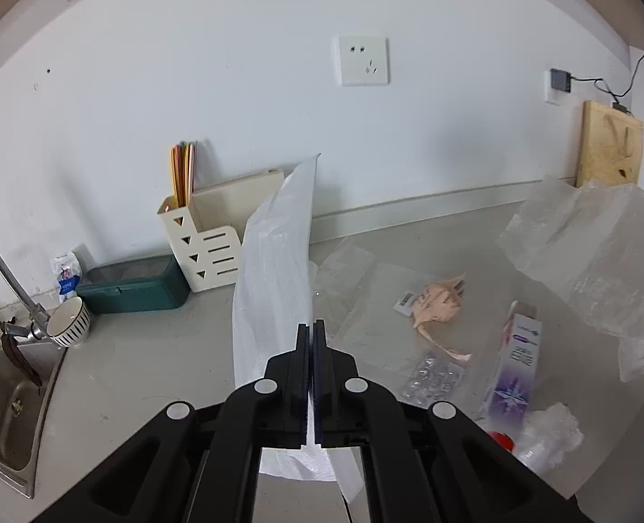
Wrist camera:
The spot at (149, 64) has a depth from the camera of 31.0 centimeters.
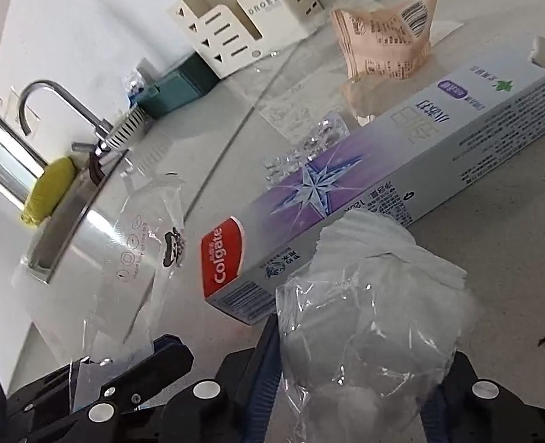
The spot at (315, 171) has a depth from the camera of 18.1 centimeters.
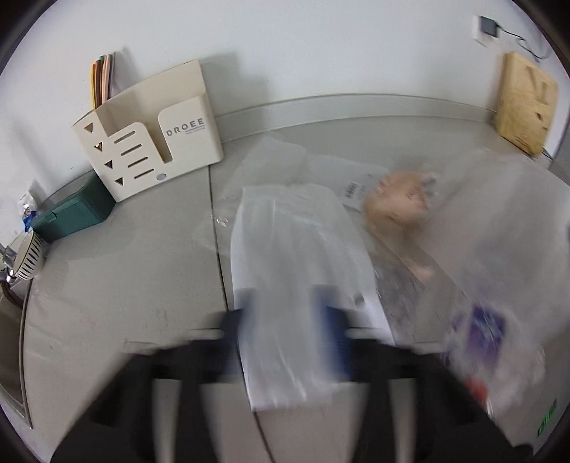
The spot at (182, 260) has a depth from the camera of 22.3 centimeters.
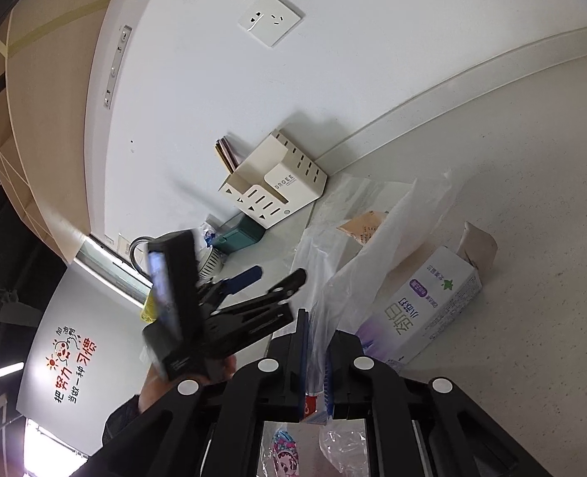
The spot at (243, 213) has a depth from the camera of 68.0 centimeters.
